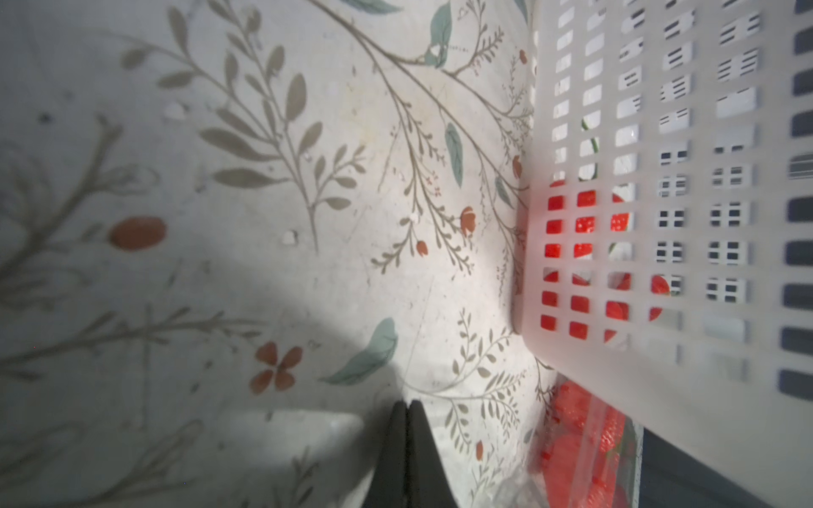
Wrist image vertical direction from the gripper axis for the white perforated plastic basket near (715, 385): up
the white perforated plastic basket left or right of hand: right
